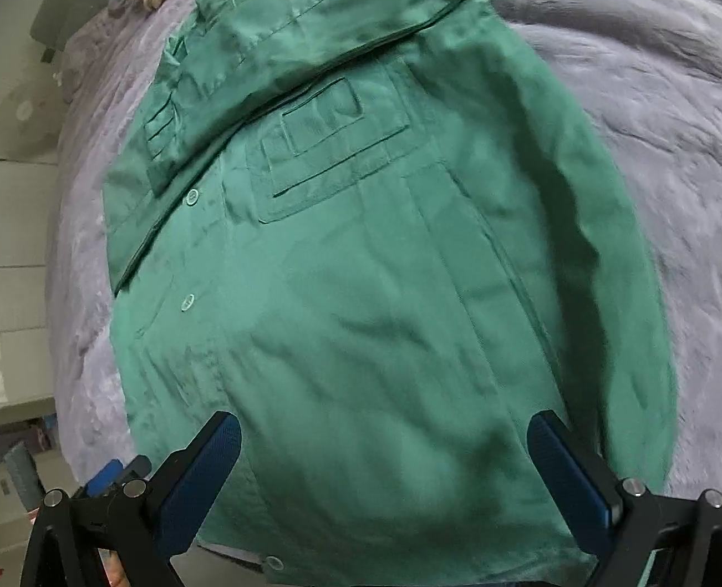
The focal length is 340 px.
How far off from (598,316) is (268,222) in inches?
7.58

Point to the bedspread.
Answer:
(696, 188)

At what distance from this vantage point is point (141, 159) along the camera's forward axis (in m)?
0.353

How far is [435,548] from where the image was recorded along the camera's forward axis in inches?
5.18

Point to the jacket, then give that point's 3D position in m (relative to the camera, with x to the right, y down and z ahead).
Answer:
(369, 300), at (0.004, 0.003, 0.157)

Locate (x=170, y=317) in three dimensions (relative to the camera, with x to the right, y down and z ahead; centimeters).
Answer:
(-16.8, 1.9, 26.6)

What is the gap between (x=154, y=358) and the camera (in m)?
0.284

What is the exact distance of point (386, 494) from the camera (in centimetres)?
14.2

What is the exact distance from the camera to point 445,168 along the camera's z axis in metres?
0.154

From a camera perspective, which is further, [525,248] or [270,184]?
[270,184]

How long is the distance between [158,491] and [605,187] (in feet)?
0.577

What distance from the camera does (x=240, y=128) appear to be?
25.0 centimetres

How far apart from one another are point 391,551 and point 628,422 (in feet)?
0.444

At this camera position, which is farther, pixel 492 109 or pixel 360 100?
pixel 360 100

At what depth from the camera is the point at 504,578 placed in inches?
4.70

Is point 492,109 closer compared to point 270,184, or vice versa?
point 492,109

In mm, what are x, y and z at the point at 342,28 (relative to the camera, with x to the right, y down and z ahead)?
(-16, -186, 185)

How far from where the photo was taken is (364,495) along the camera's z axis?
0.485ft

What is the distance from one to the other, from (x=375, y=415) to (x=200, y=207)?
0.781 feet
